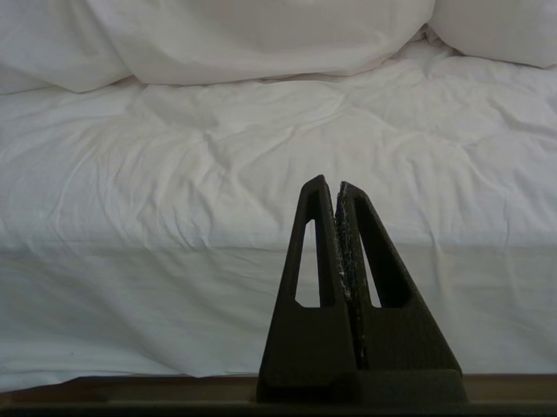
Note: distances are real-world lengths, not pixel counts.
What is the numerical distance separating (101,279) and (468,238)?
1.284ft

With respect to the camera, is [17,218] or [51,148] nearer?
[17,218]

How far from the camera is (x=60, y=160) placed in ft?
1.442

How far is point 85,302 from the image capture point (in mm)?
454

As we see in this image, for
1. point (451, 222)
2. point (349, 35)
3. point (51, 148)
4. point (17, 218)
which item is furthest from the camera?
point (349, 35)

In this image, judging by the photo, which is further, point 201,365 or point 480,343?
point 201,365

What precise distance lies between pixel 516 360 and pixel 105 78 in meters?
0.670

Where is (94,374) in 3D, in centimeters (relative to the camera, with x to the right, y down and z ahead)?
(-24.2, 21.9, 51.4)

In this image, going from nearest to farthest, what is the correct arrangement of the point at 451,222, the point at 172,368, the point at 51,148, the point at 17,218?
the point at 451,222, the point at 17,218, the point at 51,148, the point at 172,368

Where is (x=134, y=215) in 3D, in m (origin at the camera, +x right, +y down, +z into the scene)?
(-0.148, 0.007, 0.400)

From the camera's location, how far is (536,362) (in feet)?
1.459

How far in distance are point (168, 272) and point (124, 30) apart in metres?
0.338

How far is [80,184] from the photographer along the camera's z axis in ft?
1.377

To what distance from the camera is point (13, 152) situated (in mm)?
457

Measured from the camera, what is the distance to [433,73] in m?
0.581

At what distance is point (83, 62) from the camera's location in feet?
1.795

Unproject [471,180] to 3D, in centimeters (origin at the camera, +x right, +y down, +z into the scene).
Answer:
(20.6, -3.0, 38.8)

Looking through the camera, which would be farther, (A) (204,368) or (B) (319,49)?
(B) (319,49)

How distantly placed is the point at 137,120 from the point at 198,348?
0.983ft

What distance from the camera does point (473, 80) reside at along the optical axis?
1.817 feet

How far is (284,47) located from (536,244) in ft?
1.329

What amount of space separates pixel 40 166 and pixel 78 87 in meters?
0.179

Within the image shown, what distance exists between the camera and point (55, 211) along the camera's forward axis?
16.17 inches
